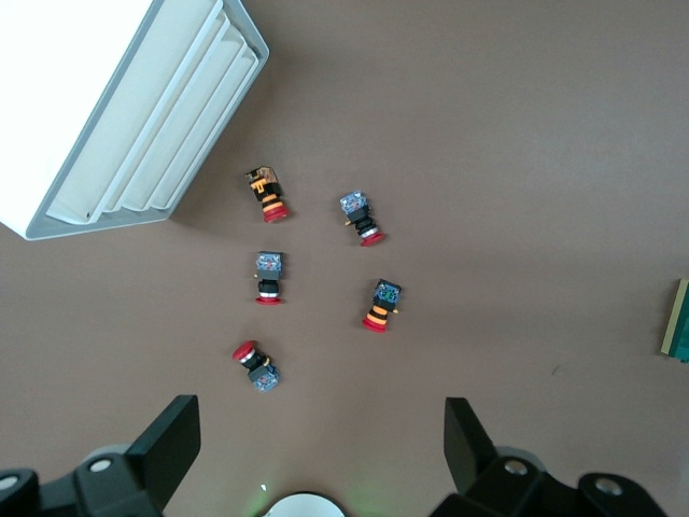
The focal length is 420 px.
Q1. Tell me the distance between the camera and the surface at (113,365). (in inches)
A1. 26.6 inches

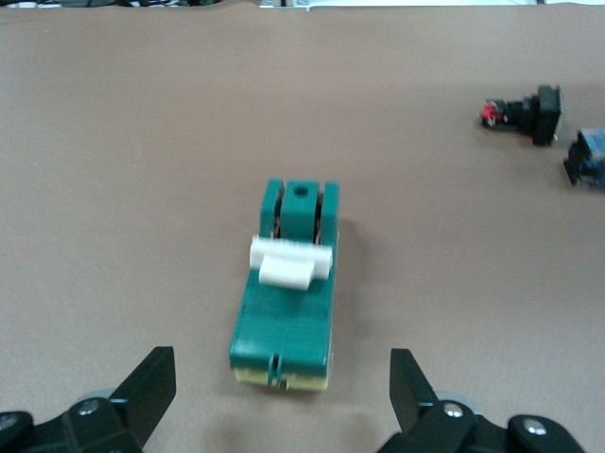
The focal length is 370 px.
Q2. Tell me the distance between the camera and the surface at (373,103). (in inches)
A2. 14.7 inches

